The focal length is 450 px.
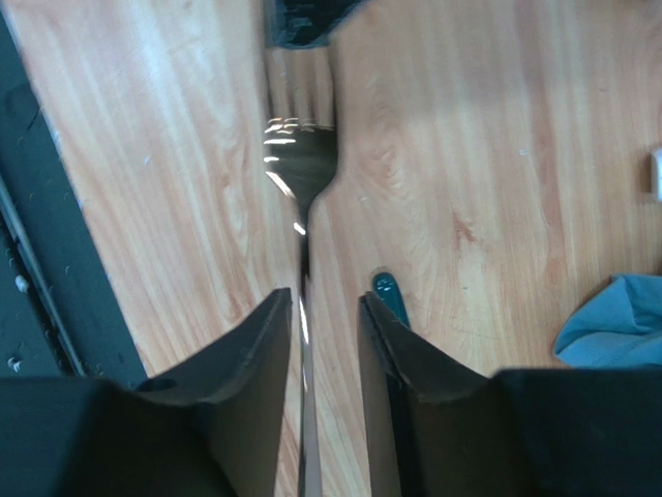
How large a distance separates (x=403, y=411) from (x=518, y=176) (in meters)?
0.236

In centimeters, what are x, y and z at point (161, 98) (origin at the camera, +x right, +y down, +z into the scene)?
(-8.6, -7.6, 22.4)

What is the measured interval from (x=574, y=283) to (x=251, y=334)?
270 millimetres

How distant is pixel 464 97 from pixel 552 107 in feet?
0.194

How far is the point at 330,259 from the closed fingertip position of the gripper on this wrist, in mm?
112

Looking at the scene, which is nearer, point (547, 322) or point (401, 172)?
point (401, 172)

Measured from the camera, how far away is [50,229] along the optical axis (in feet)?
0.751

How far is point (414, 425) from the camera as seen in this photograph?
6.7 cm

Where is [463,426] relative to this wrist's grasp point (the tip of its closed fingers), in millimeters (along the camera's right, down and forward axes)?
(17, 2, -103)

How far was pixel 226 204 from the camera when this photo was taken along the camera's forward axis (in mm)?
242

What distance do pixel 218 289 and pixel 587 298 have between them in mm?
246

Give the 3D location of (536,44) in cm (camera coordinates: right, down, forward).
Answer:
(12.0, -12.0, 26.1)

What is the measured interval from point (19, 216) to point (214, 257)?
3.96 inches

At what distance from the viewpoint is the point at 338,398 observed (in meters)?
0.281

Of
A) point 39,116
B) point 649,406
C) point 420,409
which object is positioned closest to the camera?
point 649,406

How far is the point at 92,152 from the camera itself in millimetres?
222

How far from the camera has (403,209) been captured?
0.867 feet

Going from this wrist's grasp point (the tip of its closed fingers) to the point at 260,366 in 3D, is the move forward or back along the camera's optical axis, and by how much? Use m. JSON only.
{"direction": "back", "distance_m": 0.050}

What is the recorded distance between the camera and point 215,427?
0.064 meters

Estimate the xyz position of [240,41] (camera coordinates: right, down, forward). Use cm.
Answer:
(-4.6, -10.6, 22.6)

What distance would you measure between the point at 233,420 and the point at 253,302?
184mm

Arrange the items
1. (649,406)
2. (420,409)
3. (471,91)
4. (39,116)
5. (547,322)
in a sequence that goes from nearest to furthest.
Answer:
(649,406) < (420,409) < (39,116) < (471,91) < (547,322)

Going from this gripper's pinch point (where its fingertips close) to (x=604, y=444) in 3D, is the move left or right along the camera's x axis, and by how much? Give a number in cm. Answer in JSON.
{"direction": "right", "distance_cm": 2.2}

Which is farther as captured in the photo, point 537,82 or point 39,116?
point 537,82

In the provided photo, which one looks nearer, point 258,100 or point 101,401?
point 101,401

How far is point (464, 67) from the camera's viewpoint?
25.4cm

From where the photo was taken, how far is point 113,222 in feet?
0.758
